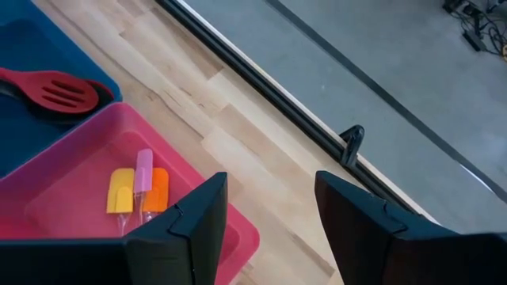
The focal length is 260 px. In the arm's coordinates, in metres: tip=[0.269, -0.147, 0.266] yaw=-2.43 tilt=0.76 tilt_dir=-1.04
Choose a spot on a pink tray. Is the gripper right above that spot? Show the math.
Pink tray: at (53, 190)
Spot straight below the gripper: (226, 225)
Offset right in the image ≈ -0.228 m
Offset up in the image ≈ 0.039 m
Image right, in the arm's axes = (cos(yaw), sin(yaw)) = (cos(-2.43), sin(-2.43)) = (-0.757, -0.653)
Image up, in the arm's axes = (-sin(yaw), cos(yaw)) = (0.653, -0.757)
Move = offset right × image right + offset up × image up = -0.228 × (-0.757, -0.653) + 0.039 × (0.653, -0.757) = (0.198, 0.119) m
New position = tip + move = (0.269, -0.147) + (0.198, 0.119) = (0.467, -0.028) m
Length of the move = √(0.198² + 0.119²) = 0.231 m
Lined up (within 0.02 m)? 0.231 ≥ 0.02, so no
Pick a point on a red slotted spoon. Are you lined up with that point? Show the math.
Red slotted spoon: at (60, 92)
Spot straight below the gripper: (226, 225)
Offset right in the image ≈ -0.235 m
Offset up in the image ≈ 0.166 m
Image right, in the arm's axes = (cos(yaw), sin(yaw)) = (cos(-2.43), sin(-2.43)) = (-0.757, -0.653)
Image up, in the arm's axes = (-sin(yaw), cos(yaw)) = (0.653, -0.757)
Move = offset right × image right + offset up × image up = -0.235 × (-0.757, -0.653) + 0.166 × (0.653, -0.757) = (0.286, 0.028) m
New position = tip + move = (0.269, -0.147) + (0.286, 0.028) = (0.555, -0.119) m
Length of the move = √(0.286² + 0.028²) = 0.287 m
Lined up (within 0.02 m)? 0.287 ≥ 0.02, so no
